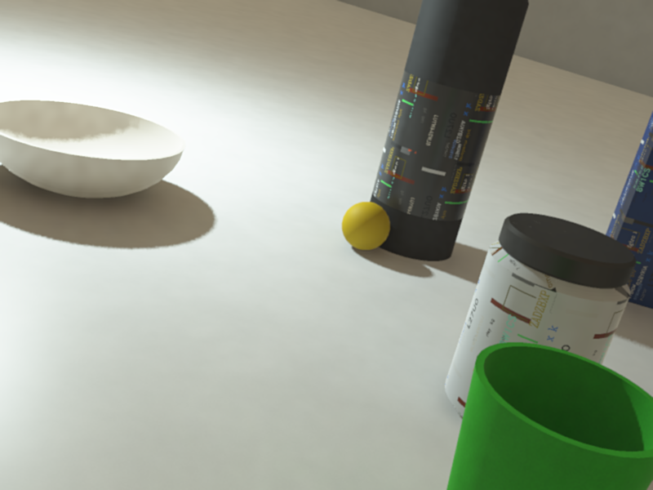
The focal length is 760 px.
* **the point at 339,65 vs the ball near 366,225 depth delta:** 119.4 cm
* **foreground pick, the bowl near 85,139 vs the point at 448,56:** the point at 448,56
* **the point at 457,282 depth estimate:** 65.6 cm
